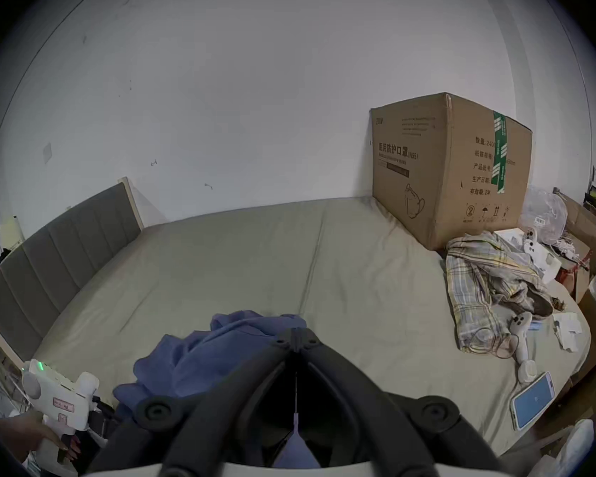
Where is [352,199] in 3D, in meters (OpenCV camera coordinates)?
(0.294, -0.211, 1.050)

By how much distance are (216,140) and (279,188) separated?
1.436 feet

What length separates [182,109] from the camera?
82.8cm

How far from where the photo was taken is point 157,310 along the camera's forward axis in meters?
0.440

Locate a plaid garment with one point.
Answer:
(482, 290)

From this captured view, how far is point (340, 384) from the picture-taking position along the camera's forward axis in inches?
2.27

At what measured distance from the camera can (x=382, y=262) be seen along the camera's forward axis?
21.56 inches

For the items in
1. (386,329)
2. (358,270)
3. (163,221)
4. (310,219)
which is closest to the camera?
(386,329)

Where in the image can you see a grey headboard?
(55, 254)

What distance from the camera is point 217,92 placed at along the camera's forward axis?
811 mm

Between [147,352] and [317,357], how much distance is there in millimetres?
474

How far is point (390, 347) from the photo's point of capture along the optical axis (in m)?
0.314

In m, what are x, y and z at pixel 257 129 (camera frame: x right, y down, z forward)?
(-0.207, -0.561, 0.927)

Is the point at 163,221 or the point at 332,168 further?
the point at 163,221

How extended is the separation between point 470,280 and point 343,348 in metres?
0.374

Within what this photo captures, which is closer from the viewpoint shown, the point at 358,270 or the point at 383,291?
the point at 383,291

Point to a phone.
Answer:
(532, 399)

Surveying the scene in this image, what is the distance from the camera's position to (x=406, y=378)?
0.831ft

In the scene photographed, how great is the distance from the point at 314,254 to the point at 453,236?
481mm

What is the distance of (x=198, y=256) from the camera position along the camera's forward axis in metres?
0.680
